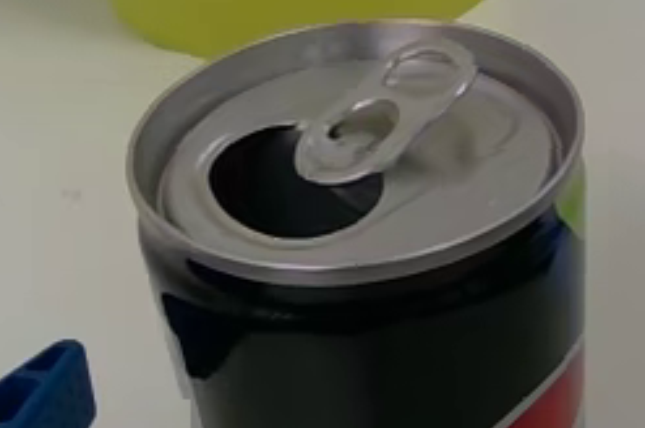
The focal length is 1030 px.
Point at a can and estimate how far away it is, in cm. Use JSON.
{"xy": [379, 405], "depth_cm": 10.5}
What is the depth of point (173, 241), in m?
0.10
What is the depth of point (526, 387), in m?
0.11
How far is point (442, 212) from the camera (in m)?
0.11
